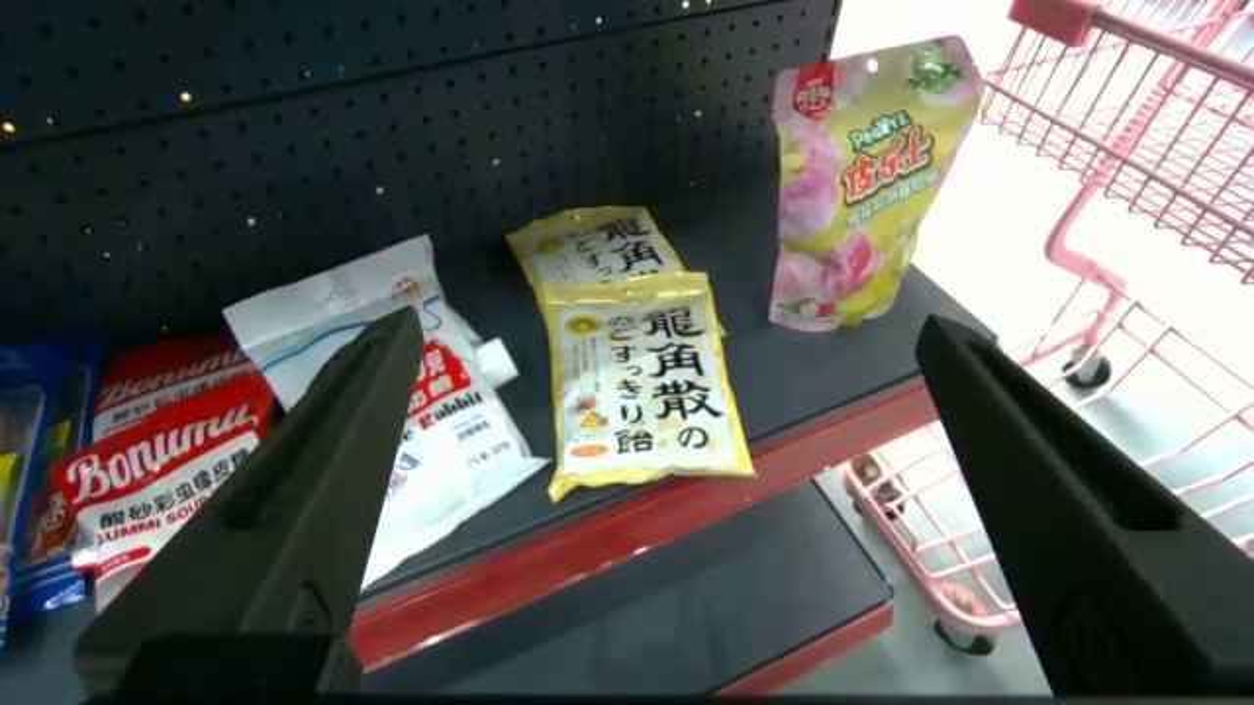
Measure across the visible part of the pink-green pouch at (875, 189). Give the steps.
Physical size ≈ 19.9 cm
Edge pixels: (873, 317), (878, 49)
Size in the image = √((878 - 873)² + (317 - 49)²) = 268 px
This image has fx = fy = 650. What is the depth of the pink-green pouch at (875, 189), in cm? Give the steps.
Distance = focal length × physical size / size in the image = 650 × 19.9 / 268 = 48.3 cm
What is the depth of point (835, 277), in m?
0.479
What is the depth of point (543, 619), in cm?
75.6
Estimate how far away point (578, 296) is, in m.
0.519
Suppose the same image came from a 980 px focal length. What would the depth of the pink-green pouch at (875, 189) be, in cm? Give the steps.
Distance = focal length × physical size / size in the image = 980 × 19.9 / 268 = 72.8 cm
